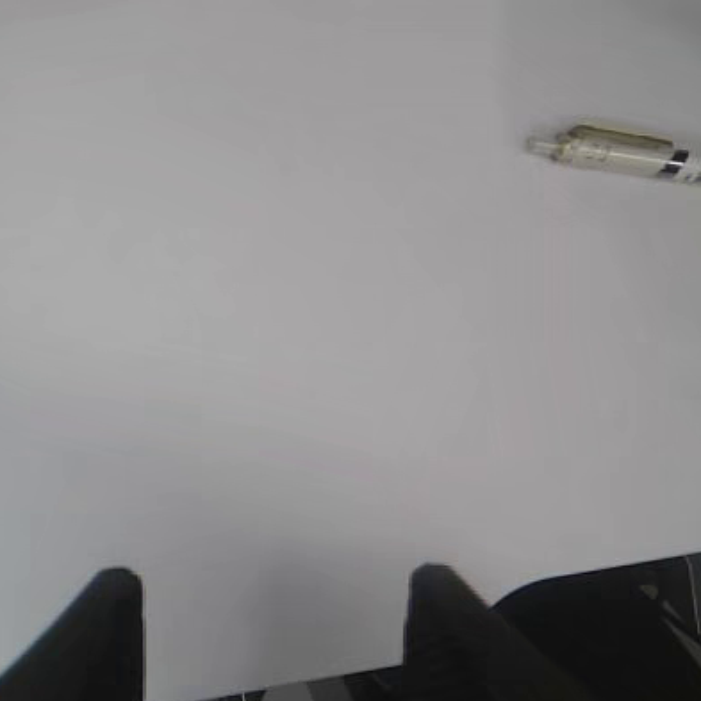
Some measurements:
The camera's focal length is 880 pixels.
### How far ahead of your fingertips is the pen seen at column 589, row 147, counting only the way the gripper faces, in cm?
25.8cm.

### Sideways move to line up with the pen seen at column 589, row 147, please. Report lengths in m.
Roughly 0.125m to the right.

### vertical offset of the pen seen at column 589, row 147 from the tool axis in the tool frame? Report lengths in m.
Move 0.041m up.

